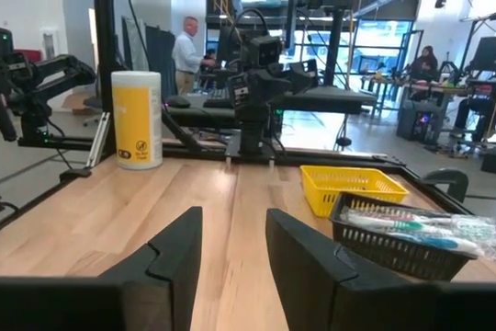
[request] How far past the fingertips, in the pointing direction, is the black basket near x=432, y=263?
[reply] 187 mm
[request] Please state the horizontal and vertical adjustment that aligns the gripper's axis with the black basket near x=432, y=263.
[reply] right: 245 mm / down: 169 mm
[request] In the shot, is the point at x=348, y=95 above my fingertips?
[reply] yes
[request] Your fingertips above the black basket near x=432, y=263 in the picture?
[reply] yes
